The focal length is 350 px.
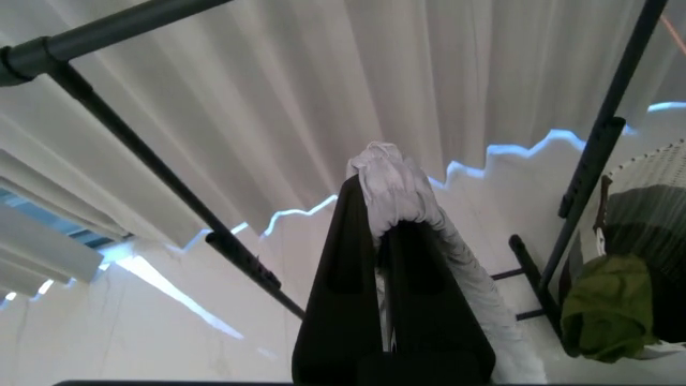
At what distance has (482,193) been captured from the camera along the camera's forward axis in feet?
4.57

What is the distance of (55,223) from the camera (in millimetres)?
1525

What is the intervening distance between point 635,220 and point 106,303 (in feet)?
6.71

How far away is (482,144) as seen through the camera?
1.33 meters

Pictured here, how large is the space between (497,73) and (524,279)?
69.1 centimetres

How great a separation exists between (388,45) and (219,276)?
1.14m

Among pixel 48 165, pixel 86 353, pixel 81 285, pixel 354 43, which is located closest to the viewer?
pixel 354 43

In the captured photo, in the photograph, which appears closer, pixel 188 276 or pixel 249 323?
pixel 249 323

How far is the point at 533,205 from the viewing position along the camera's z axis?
1307 mm

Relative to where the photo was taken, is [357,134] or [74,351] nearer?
[357,134]

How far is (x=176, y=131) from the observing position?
112.9 cm

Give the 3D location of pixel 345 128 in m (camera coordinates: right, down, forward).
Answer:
(0.016, -0.249, 1.260)

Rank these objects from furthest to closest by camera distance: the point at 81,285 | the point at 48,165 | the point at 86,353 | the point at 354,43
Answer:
the point at 81,285
the point at 86,353
the point at 48,165
the point at 354,43

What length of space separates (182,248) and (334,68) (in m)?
1.12

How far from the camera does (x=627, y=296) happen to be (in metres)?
0.65

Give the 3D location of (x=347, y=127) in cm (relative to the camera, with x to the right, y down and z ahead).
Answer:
(2.4, -25.3, 125.7)

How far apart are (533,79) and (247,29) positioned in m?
0.95

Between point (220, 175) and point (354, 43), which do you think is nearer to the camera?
point (354, 43)

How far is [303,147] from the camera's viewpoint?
1.29m

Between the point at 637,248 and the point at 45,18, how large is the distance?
1757mm

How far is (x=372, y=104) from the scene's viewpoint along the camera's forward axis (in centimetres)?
116.6

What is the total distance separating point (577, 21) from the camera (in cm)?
105.1

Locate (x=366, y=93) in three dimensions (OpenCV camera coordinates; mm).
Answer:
(81, -337, 1134)
